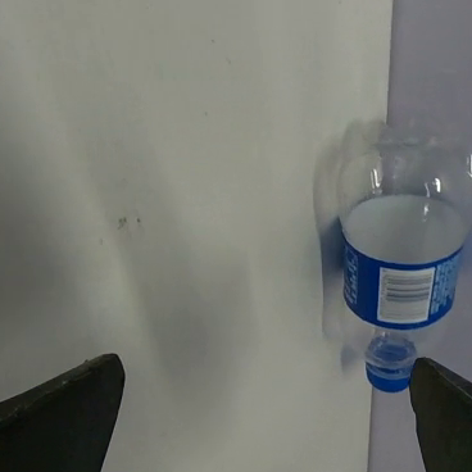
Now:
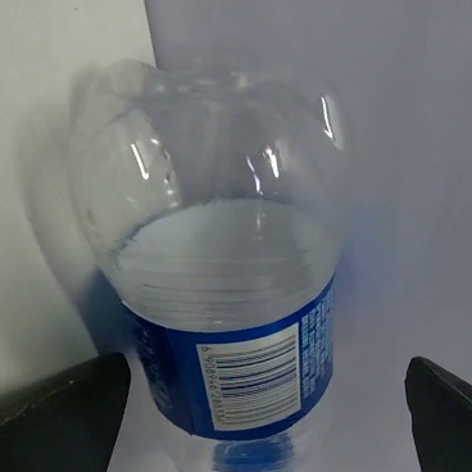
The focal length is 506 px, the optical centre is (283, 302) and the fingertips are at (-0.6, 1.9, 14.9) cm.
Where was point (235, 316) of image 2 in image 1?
[402, 256]
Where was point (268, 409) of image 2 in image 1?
[408, 314]
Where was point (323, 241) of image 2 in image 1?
[459, 225]
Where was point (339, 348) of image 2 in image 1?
[460, 290]
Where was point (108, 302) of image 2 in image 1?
[335, 238]
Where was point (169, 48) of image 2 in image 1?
[396, 107]
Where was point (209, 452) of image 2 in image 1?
[371, 333]
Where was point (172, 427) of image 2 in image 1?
[353, 317]
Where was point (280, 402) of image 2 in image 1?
[415, 311]
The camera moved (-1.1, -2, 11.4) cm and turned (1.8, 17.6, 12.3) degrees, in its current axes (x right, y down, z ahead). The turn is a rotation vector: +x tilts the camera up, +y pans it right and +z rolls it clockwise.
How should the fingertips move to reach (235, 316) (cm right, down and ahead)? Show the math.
In image 1: (402, 256)
Lens distortion: small
Without the rotation = (402, 256) rotated by (-1.8, -17.6, -12.3) degrees = (235, 266)
Parallax in y = 266 − 316 = -50 px
Pixels from centre = 266 − 302 = -36 px
Depth = (focal length × move down − pixels from centre × move ahead) / parallax = (506 × (-2) − (-36) × 11.4) / (-50) = (-1012 − (-410.4)) / (-50) = -601.6 / (-50) = 12.0 cm
Right of the camera = (x − centre x) × depth / focal length = (235 − 283) × 12.0 / 506 = -1.1 cm
Down from the camera = (y − centre y) × depth / focal length = (316 − 302) × 12.0 / 506 = 0.3 cm
Offset = (right, down, depth) − fingertips = (-1.1, 0.3, 12.0) − (-0.6, 1.9, 14.9) = (-0.5, -1.6, -2.9) cm
Between the fingers? no
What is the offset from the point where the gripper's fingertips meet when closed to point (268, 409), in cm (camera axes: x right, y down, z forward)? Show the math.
In image 1: (408, 314)
Lens distortion: small
Without the rotation = (408, 314) rotated by (-1.8, -17.6, -12.3) degrees = (253, 320)
Parallax in y = 320 − 409 = -89 px
Pixels from centre = 320 − 302 = 18 px
Depth = (focal length × move down − pixels from centre × move ahead) / parallax = (506 × (-2) − 18 × 11.4) / (-89) = (-1012 − 205.2) / (-89) = -1217.2 / (-89) = 13.7 cm
Right of the camera = (x − centre x) × depth / focal length = (268 − 283) × 13.7 / 506 = -0.4 cm
Down from the camera = (y − centre y) × depth / focal length = (409 − 302) × 13.7 / 506 = 2.9 cm
Offset = (right, down, depth) − fingertips = (-0.4, 2.9, 13.7) − (-0.6, 1.9, 14.9) = (0.2, 1.0, -1.2) cm
Between the fingers? yes
